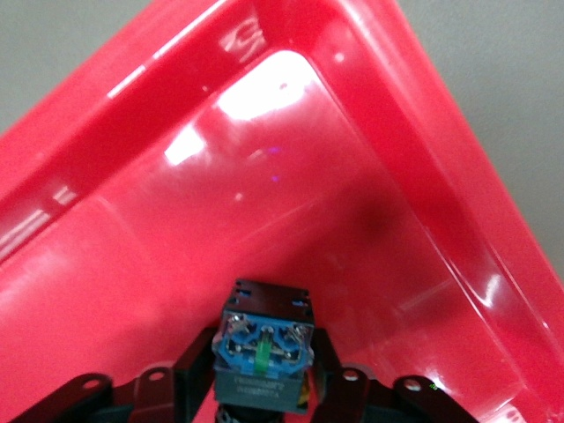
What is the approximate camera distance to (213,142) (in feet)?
0.456

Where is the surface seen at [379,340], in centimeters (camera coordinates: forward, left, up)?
(16.1, -4.5, -5.9)

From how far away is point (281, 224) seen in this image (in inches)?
5.81

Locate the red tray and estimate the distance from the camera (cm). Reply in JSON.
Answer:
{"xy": [308, 176], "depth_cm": 14.3}

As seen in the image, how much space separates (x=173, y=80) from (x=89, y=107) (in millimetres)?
29

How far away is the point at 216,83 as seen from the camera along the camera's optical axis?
0.131m

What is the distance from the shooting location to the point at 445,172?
0.390 feet

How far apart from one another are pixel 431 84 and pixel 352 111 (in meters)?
0.032

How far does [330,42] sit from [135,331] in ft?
0.492

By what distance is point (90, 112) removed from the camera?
0.367 ft

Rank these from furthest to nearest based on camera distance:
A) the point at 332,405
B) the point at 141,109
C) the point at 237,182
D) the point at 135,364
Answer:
the point at 135,364 > the point at 237,182 > the point at 141,109 > the point at 332,405

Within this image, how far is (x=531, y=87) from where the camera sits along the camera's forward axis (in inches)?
5.10

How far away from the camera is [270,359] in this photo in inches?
5.20

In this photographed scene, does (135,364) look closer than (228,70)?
No

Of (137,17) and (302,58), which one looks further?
(302,58)

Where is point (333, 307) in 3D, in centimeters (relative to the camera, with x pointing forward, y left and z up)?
(15.7, -2.2, -4.2)

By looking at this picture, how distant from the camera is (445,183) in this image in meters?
0.122

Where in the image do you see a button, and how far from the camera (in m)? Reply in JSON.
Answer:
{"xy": [263, 348], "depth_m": 0.132}

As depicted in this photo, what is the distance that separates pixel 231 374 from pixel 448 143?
11.7 centimetres
